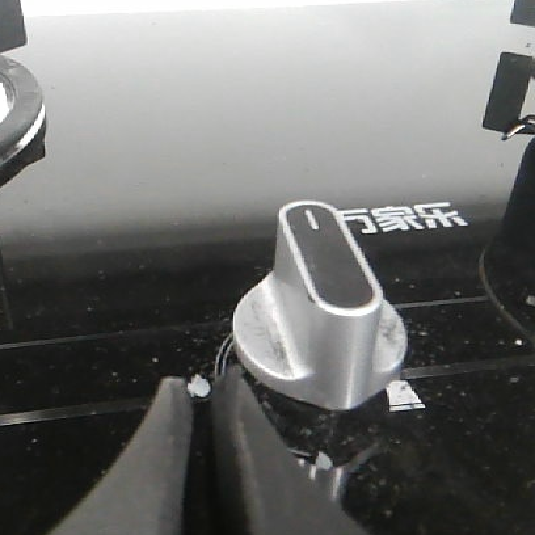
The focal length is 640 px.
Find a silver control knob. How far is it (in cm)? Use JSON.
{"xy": [320, 338], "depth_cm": 13.7}
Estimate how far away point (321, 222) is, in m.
0.16
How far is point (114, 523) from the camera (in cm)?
6.1
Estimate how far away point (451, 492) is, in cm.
14.1
